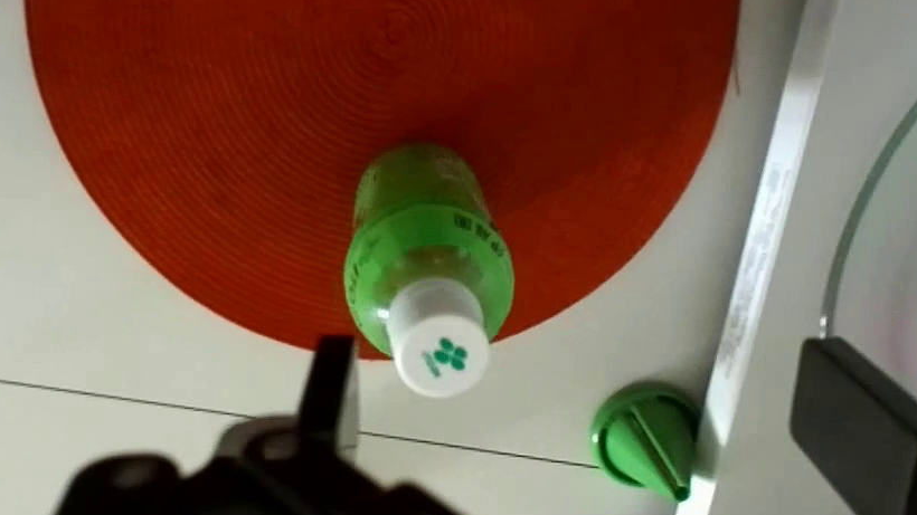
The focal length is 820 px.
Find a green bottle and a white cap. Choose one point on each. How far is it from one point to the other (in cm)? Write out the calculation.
Green bottle: pixel (428, 279), depth: about 28.6 cm
White cap: pixel (438, 337), depth: about 26.2 cm
Gap in the image plane: about 1.9 cm
Depth gap = 28.6 - 26.2 = 2.4 cm
Distance = sqrt(gap in the image plane^2 + depth gap^2) = sqrt(1.9^2 + 2.4^2) = 3.1 cm
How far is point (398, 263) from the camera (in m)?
0.300
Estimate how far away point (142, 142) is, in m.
0.441
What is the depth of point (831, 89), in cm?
39.3
